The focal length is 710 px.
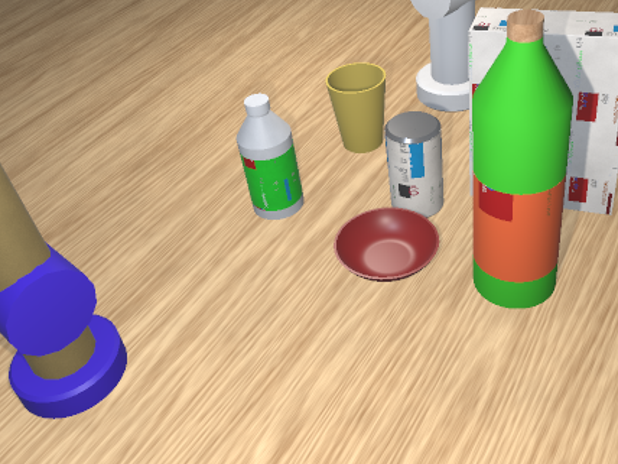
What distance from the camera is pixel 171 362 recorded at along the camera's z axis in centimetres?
77.2

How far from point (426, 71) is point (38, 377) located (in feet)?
2.286

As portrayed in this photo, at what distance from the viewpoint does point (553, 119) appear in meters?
0.605

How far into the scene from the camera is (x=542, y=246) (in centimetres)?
70.1

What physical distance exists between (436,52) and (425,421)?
1.856ft

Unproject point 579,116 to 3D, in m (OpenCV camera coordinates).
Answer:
(0.297, -0.127, 0.770)

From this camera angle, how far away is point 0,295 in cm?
64.4

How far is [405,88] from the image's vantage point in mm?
1123

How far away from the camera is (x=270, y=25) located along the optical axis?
1.373 m

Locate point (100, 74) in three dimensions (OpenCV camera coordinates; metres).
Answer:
(-0.388, -0.294, 1.315)

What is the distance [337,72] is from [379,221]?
0.246 m

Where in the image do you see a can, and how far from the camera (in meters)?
(415, 162), 0.822 meters

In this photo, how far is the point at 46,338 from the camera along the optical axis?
0.674 m

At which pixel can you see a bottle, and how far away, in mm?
(519, 168), 636 mm

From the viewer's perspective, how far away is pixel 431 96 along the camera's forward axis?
1049mm

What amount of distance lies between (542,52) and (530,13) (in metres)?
0.034

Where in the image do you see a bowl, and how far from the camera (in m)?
(386, 245), 0.853 m
